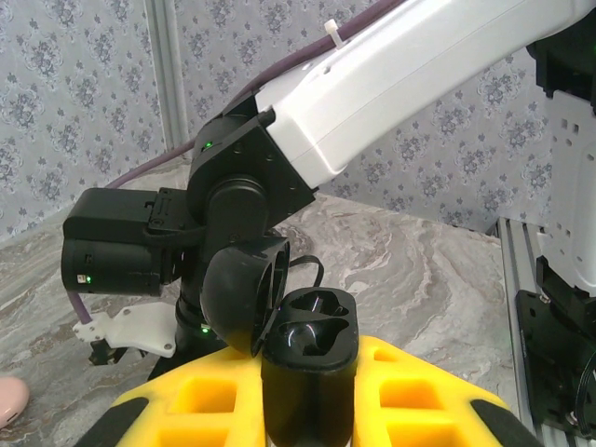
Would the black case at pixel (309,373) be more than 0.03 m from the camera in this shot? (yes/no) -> yes
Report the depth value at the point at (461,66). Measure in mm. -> roughly 176 mm
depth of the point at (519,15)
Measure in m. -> roughly 0.167 m
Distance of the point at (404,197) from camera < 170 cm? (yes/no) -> yes
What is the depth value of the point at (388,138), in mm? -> roughly 691 mm
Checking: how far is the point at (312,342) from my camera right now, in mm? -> roughly 74 mm
